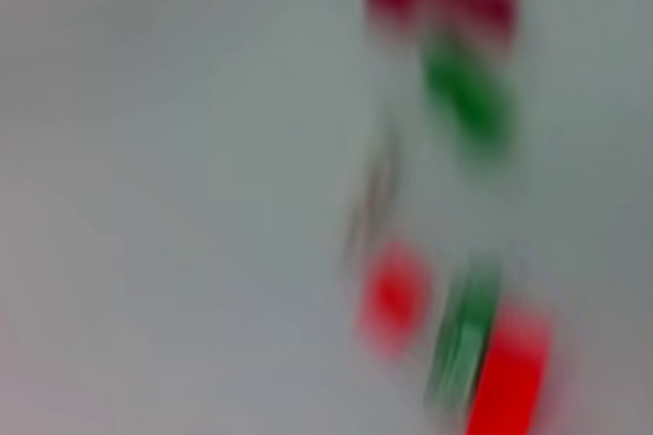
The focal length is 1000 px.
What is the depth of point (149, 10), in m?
0.318
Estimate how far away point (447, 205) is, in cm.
30.1
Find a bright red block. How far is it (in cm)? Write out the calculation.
Pixel: (519, 341)
Endpoints: (478, 392), (535, 406)
Size in pixels = √((535 - 478)² + (406 - 392)²) = 59 px
Physical size ≈ 1.7 cm
Distance = focal length · physical size / size in pixels = 1000 · 1.7 / 59 = 28.8 cm
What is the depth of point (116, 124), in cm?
30.9
